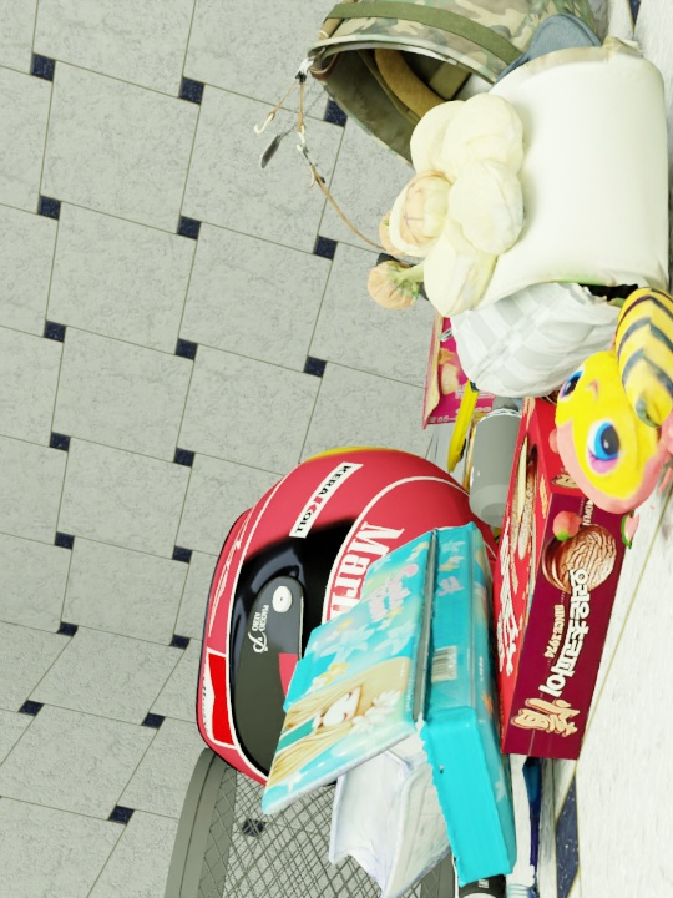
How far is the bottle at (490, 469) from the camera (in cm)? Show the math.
Opposite edges: (508, 408), (487, 525)
Physical size: about 8.7 cm
Size in pixels = sqrt((508 - 487)^2 + (525 - 408)^2) = 119 px
Focal length: about 1140 px
Depth = focal length * physical size / size in pixels = 1140 * 8.7 / 119 = 83.3 cm
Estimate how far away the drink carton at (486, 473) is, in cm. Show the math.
Opposite edges: (512, 412), (493, 534)
Physical size: about 10.4 cm
Size in pixels = sqrt((512 - 493)^2 + (534 - 412)^2) = 123 px
Depth = focal length * physical size / size in pixels = 1140 * 10.4 / 123 = 96.4 cm
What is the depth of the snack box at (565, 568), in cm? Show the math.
Opposite edges: (554, 402), (503, 747)
Physical size: about 17.3 cm
Size in pixels = sqrt((554 - 503)^2 + (747 - 402)^2) = 349 px
Depth = focal length * physical size / size in pixels = 1140 * 17.3 / 349 = 56.5 cm
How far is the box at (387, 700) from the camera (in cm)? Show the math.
Opposite edges: (461, 525), (461, 884)
Physical size: about 19.7 cm
Size in pixels = 884 - 525 = 359 px
Depth = focal length * physical size / size in pixels = 1140 * 19.7 / 359 = 62.6 cm
